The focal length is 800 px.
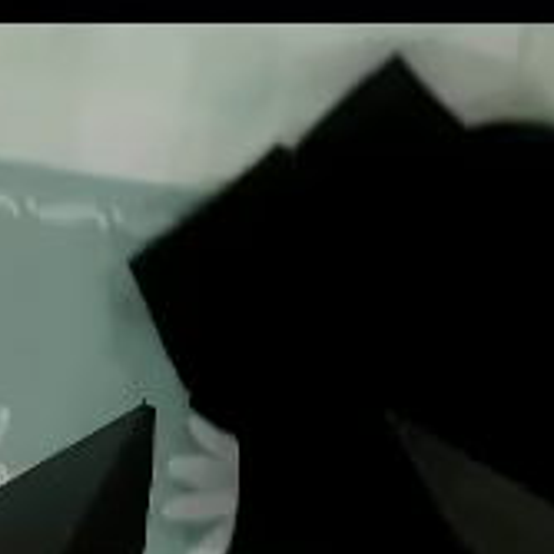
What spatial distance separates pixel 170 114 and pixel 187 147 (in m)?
0.016

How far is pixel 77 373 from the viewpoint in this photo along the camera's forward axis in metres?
0.335

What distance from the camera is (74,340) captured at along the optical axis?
1.103 ft

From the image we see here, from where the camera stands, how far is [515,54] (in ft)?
1.354

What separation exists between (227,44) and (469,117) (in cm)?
12.5

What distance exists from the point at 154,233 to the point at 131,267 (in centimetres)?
1.9

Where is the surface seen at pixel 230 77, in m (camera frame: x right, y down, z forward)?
(-0.021, -0.091, 0.369)

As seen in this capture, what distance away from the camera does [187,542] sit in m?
0.346

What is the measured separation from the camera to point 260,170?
1.162 feet

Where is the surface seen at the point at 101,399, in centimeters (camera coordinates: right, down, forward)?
(-7.5, 5.2, 33.7)

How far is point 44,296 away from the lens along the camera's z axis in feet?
1.096

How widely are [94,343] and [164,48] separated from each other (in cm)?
13.6

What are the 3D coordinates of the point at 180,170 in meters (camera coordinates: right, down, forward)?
(-0.043, -0.047, 0.358)

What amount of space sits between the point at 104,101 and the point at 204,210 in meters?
0.064

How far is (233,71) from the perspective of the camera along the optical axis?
1.214ft

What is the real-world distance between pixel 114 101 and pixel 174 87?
2.8 cm

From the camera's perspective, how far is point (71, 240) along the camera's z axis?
0.340m

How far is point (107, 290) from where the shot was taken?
0.343 meters
